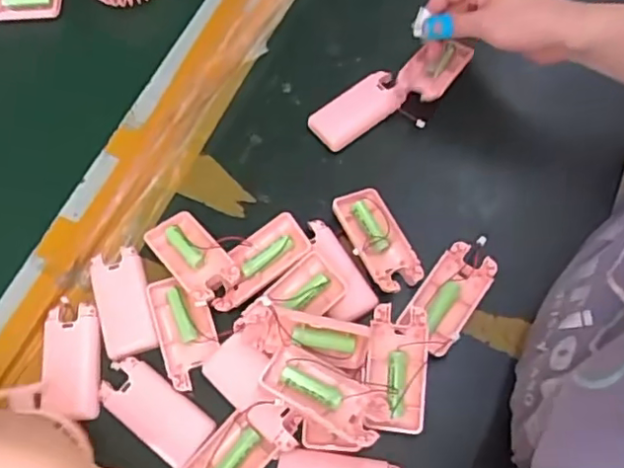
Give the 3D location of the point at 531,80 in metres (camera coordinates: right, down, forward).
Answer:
(0.209, -0.146, 0.568)

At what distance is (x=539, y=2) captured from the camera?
465 millimetres

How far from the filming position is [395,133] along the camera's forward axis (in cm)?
56.1

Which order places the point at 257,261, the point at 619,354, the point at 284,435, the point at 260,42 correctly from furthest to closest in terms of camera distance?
the point at 260,42 > the point at 257,261 > the point at 284,435 > the point at 619,354

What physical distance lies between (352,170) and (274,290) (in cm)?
13.8

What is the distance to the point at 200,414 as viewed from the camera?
1.525 ft

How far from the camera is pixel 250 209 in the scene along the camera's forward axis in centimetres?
54.1

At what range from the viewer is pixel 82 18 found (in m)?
0.612

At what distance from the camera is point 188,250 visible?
50.0 centimetres

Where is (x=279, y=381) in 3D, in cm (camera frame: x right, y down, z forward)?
(-2.4, 11.0, 44.5)

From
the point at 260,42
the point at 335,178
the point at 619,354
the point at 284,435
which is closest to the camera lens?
the point at 619,354

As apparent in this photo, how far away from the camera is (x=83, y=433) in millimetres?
438

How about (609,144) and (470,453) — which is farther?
(609,144)

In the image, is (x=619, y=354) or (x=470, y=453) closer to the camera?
(x=619, y=354)

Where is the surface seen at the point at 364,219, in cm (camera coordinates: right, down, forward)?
(4.5, -1.2, 51.2)

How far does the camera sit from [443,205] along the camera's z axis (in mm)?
553

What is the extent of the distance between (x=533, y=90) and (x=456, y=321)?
241 mm

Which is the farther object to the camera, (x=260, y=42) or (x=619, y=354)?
(x=260, y=42)

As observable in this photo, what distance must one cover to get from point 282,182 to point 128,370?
209 millimetres

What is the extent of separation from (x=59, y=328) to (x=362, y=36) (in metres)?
0.394

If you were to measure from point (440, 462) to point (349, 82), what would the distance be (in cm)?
35.5

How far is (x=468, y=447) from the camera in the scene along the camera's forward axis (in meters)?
0.451

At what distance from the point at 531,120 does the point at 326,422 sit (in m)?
0.339
